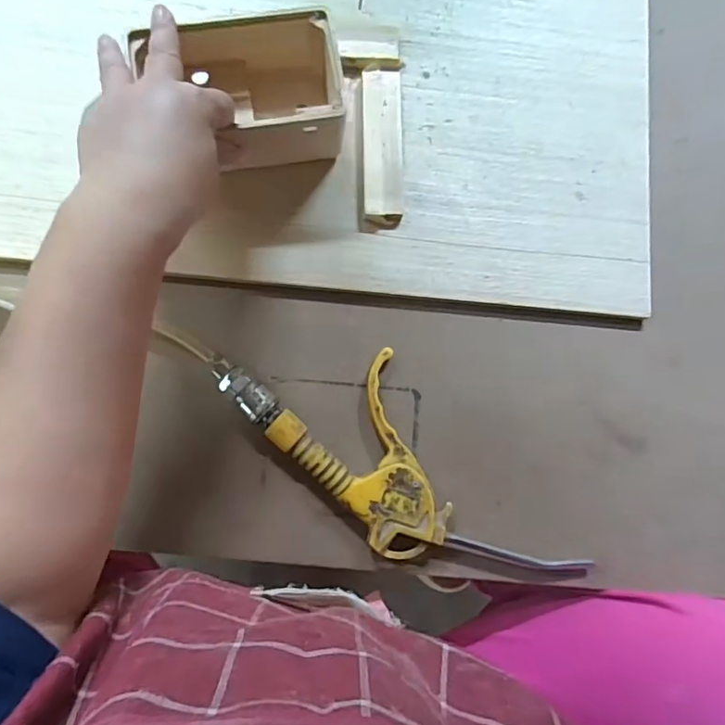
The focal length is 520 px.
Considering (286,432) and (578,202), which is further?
(578,202)

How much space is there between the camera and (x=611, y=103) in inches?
15.09

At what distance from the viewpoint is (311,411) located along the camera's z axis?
13.75 inches

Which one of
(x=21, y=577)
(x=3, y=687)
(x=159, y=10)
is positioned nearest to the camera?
(x=3, y=687)

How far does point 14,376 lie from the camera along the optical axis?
0.201 m

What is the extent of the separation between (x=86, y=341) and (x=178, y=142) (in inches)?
3.97

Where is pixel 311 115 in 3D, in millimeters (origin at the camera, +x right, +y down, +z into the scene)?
(-31, -148, 307)

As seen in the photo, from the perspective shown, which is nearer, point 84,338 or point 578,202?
point 84,338

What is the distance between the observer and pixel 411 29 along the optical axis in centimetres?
37.4

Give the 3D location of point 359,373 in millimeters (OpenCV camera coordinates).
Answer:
(-3, 7, 350)

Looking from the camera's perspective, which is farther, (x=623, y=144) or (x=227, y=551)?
(x=623, y=144)

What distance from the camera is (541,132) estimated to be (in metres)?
0.376

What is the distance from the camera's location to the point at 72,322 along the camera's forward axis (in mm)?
209

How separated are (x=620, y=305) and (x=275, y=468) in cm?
25.7

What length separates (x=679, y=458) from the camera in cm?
37.0

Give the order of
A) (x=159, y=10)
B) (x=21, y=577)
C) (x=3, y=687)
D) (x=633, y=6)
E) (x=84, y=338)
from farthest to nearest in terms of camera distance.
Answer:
(x=633, y=6) → (x=159, y=10) → (x=84, y=338) → (x=21, y=577) → (x=3, y=687)

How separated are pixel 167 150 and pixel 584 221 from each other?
279mm

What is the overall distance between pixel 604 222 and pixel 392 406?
19.5cm

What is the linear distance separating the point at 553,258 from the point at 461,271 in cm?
6.6

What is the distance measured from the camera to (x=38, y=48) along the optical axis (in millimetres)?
340

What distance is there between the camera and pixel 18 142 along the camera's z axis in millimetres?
337

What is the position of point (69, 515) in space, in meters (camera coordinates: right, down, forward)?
(-0.116, 0.060, 0.202)

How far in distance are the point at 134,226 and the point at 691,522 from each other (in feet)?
1.252
